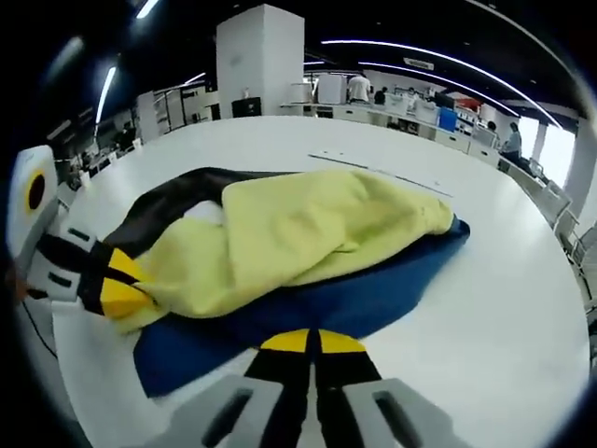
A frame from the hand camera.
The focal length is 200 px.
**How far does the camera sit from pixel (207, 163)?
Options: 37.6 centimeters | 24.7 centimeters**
37.6 centimeters

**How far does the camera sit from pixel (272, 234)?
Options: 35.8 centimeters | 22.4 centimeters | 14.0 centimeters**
14.0 centimeters

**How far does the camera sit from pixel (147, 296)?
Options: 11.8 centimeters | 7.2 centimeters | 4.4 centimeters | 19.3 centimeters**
11.8 centimeters

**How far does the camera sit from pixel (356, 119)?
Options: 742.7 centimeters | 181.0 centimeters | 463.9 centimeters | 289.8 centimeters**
181.0 centimeters

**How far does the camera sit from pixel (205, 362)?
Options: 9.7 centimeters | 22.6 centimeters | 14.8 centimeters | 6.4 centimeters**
9.7 centimeters

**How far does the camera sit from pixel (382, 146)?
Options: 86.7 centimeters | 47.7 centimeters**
47.7 centimeters

